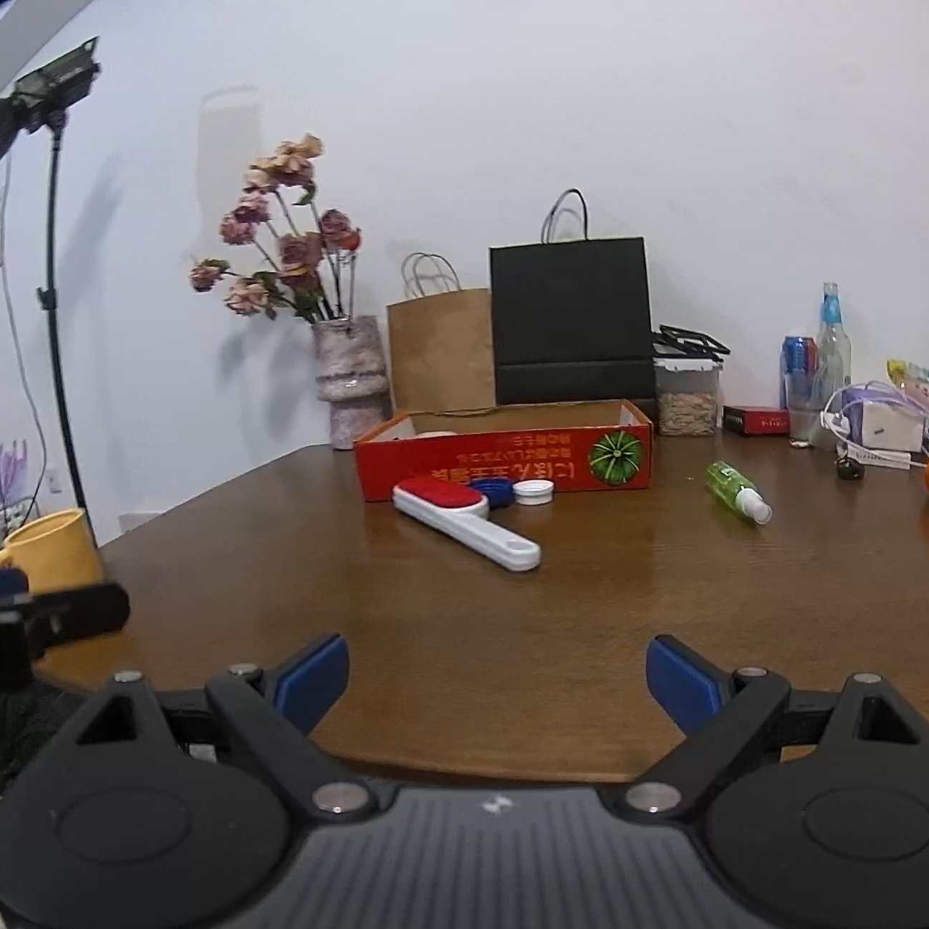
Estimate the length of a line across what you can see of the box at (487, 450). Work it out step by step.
Actual size ≈ 32.1 cm
Endpoints: (355, 457), (651, 443)
Apparent size = √((651 − 355)² + (457 − 443)²) = 296 px
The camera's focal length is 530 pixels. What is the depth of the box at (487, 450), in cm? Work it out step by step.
Distance from the camera = focal length × actual size ÷ apparent size = 530 × 32.1 ÷ 296 = 57.5 cm
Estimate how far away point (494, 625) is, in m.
0.321
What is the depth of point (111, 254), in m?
1.017
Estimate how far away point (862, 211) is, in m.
0.682
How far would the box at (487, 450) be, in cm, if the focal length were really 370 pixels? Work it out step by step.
Distance from the camera = focal length × actual size ÷ apparent size = 370 × 32.1 ÷ 296 = 40.1 cm
